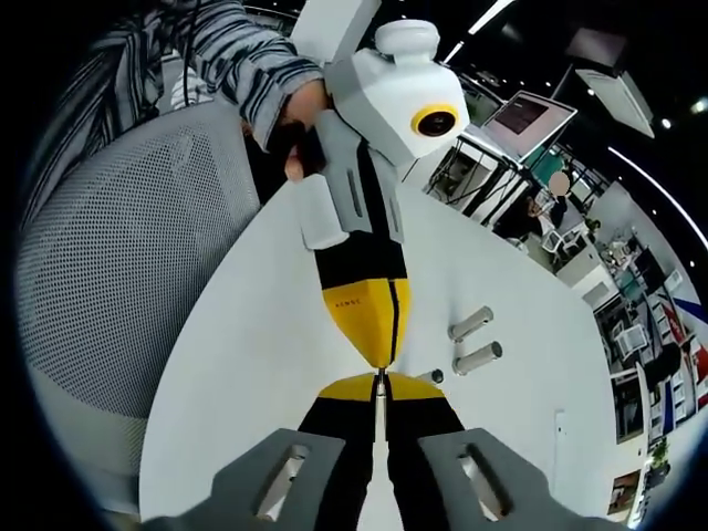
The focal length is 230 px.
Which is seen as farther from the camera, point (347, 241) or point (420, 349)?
point (420, 349)

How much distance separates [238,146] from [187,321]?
210mm

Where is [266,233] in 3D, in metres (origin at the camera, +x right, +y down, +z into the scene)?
(-0.127, -0.046, 0.271)

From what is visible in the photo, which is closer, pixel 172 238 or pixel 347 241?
pixel 347 241

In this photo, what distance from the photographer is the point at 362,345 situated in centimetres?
10.8

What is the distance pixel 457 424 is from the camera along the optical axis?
0.061 m

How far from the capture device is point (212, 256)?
0.233 meters

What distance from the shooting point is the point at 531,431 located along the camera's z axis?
0.757 feet

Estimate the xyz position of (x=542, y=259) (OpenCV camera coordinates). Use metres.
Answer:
(2.402, -0.159, 2.577)

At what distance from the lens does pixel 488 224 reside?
1.963m

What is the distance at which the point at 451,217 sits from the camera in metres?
0.487

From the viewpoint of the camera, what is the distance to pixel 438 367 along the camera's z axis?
0.823 feet

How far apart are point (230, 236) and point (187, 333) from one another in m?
0.136

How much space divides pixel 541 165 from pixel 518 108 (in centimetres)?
112.2

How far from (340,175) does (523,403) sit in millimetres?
389

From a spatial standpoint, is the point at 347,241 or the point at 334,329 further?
the point at 334,329

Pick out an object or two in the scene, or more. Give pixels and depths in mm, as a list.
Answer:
- cotter pin (378, 382): 105 mm

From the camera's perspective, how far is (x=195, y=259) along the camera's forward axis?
0.207m
